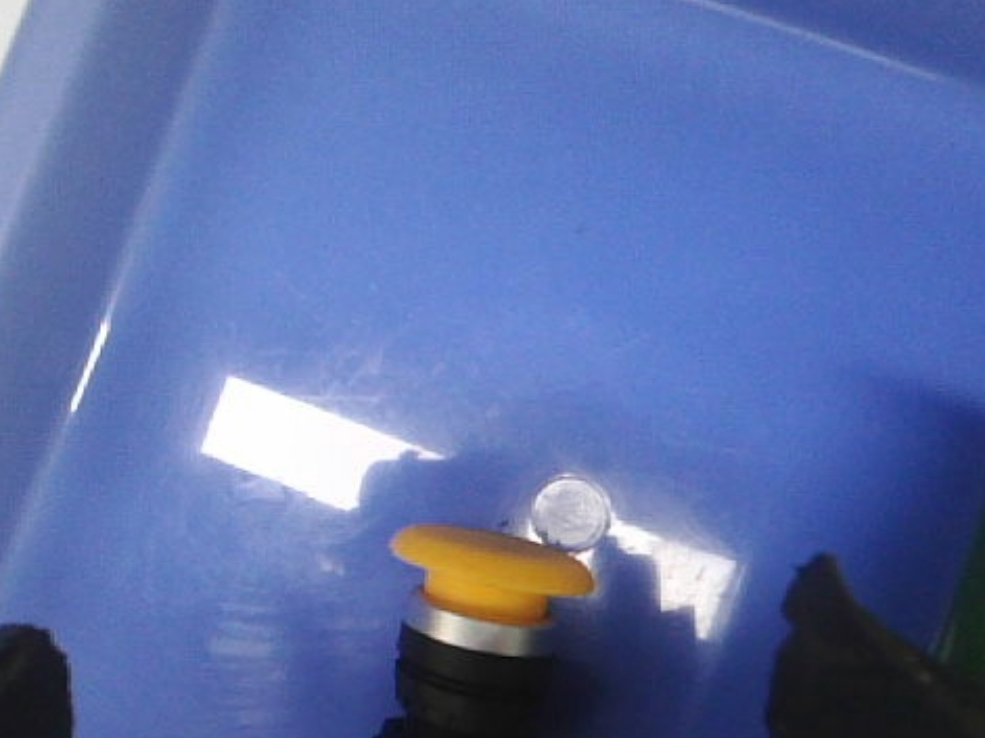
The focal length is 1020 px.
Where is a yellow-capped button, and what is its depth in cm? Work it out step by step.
Location: (490, 578)
Edges: (405, 562), (589, 592)
Apparent size = √((589 - 405)² + (592 - 562)²) = 186 px
Actual size ≈ 3.4 cm
Depth = focal length · actual size / apparent size = 1020 · 3.4 / 186 = 18.6 cm
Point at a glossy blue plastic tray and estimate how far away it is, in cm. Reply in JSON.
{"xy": [300, 277], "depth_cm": 22.4}
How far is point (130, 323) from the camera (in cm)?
22.5
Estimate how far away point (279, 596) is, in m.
0.22
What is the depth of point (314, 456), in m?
0.22
